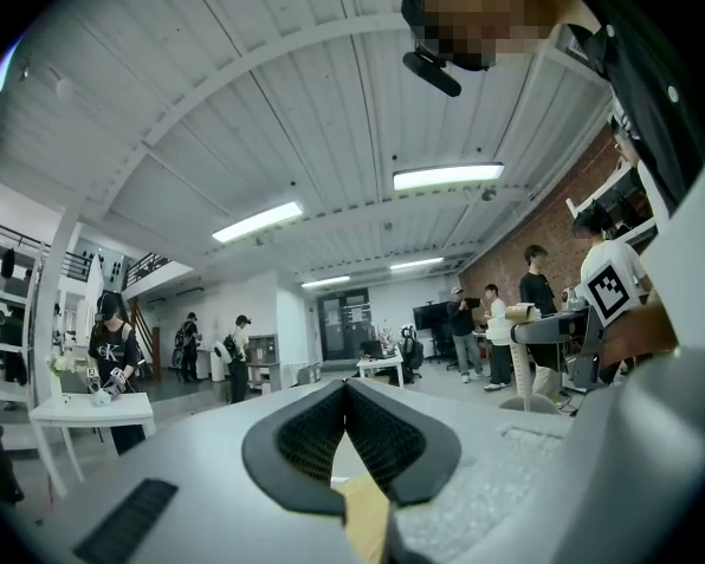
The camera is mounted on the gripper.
Prompt: How far does pixel column 218, row 295 lie from the point of view of this shot in feet? Reply in plain English.
Response: Depth: 12.6 feet.

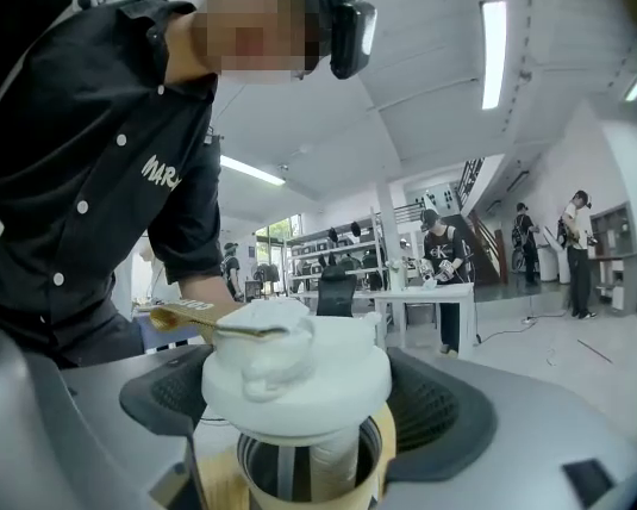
Prompt: How far does pixel column 414, row 169 lie from the point of view of this shot in feet? Reply in plain English.
Response: Depth: 9.7 feet.

